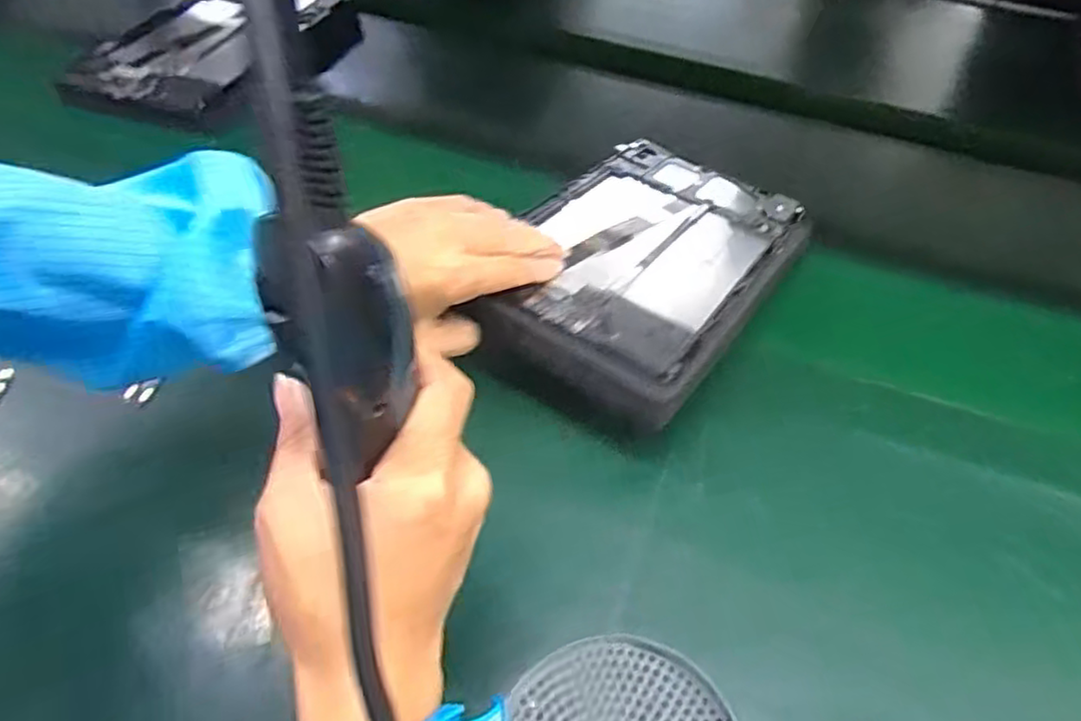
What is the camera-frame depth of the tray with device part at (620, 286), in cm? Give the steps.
Edge pixels: (706, 168), (561, 395)
Physical size parallel to the image plane ≈ 18.2 cm
Size in the image = sqrt((706 - 561)^2 + (395 - 168)^2) = 269 px
Focal length ≈ 680 px
Distance from the camera = focal length * physical size / size in the image = 680 * 18.2 / 269 = 46.0 cm
